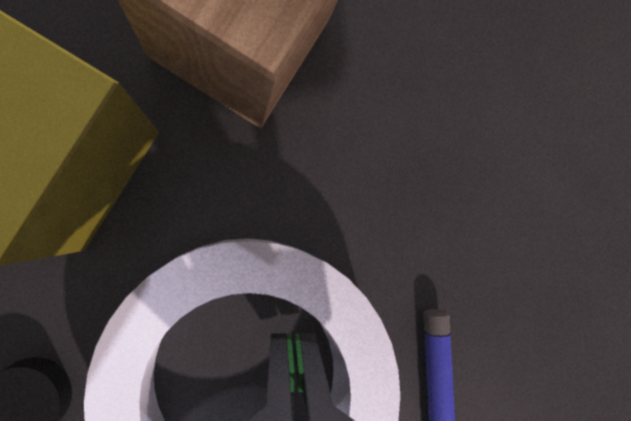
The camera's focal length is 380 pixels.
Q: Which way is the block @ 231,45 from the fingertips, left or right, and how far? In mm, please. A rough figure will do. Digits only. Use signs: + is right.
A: -20
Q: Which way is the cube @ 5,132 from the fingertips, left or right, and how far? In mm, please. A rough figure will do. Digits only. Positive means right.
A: -79
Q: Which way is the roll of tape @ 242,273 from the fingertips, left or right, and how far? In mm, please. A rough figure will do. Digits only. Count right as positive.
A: -19
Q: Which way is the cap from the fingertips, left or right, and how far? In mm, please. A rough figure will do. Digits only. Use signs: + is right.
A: -101
